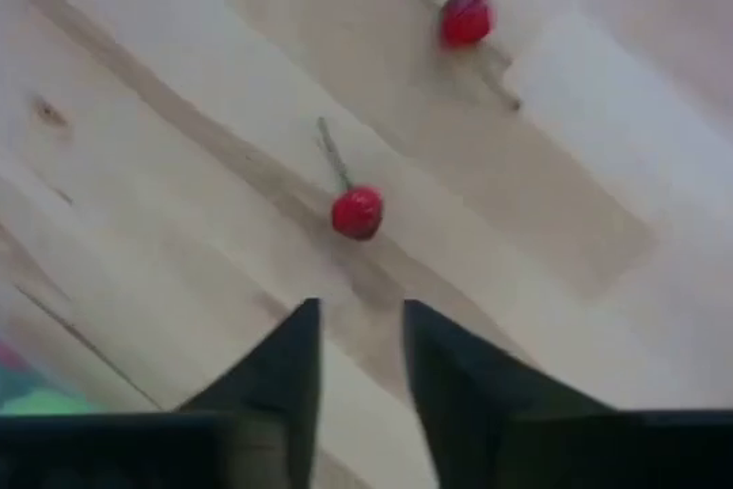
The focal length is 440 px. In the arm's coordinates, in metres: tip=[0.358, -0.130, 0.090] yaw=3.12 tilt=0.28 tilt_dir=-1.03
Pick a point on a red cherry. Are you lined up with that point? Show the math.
Red cherry: at (357, 208)
Where the gripper would land: (386, 258)
Offset right in the image ≈ -0.011 m
Offset up in the image ≈ 0.023 m
Image right, in the arm's axes = (cos(yaw), sin(yaw)) = (cos(3.12), sin(3.12)) = (-1.000, 0.022)
Image up, in the arm's axes = (-sin(yaw), cos(yaw)) = (-0.022, -1.000)
Move = offset right × image right + offset up × image up = -0.011 × (-1.000, 0.022) + 0.023 × (-0.022, -1.000) = (0.010, -0.023) m
Target = tip + move = (0.358, -0.130) + (0.010, -0.023) = (0.368, -0.153) m
Distance to move = √(0.010² + (-0.023)²) = 0.025 m
Lined up (within 0.02 m)? 0.025 ≥ 0.02, so no
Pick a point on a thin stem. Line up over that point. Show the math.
Thin stem: at (334, 156)
Where the gripper would land: (386, 258)
Offset right in the image ≈ -0.024 m
Offset up in the image ≈ 0.044 m
Image right, in the arm's axes = (cos(yaw), sin(yaw)) = (cos(3.12), sin(3.12)) = (-1.000, 0.022)
Image up, in the arm's axes = (-sin(yaw), cos(yaw)) = (-0.022, -1.000)
Move = offset right × image right + offset up × image up = -0.024 × (-1.000, 0.022) + 0.044 × (-0.022, -1.000) = (0.023, -0.045) m
Target = tip + move = (0.358, -0.130) + (0.023, -0.045) = (0.381, -0.175) m
Distance to move = √(0.023² + (-0.045)²) = 0.051 m
Lined up before moving (within 0.02 m)? 0.051 ≥ 0.02, so no
